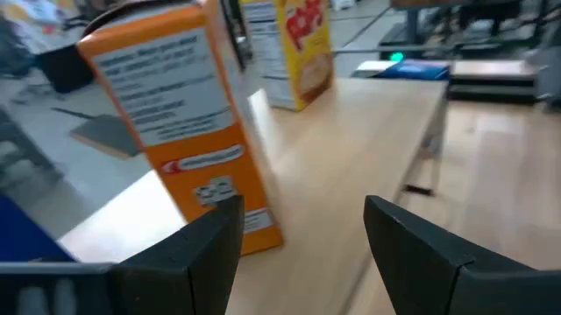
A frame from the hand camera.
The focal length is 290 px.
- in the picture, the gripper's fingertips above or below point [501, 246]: above
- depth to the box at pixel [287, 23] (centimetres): 23
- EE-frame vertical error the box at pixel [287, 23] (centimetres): up 8
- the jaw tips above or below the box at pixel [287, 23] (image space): below
